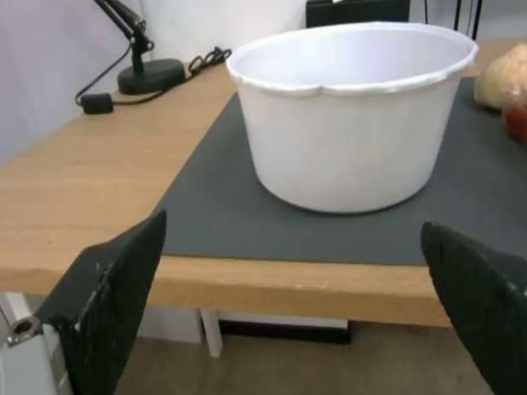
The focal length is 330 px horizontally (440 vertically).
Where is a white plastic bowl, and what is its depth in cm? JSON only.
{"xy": [347, 103], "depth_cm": 23.0}
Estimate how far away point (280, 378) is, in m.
1.100
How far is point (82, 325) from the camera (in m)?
0.077
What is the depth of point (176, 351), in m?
1.219
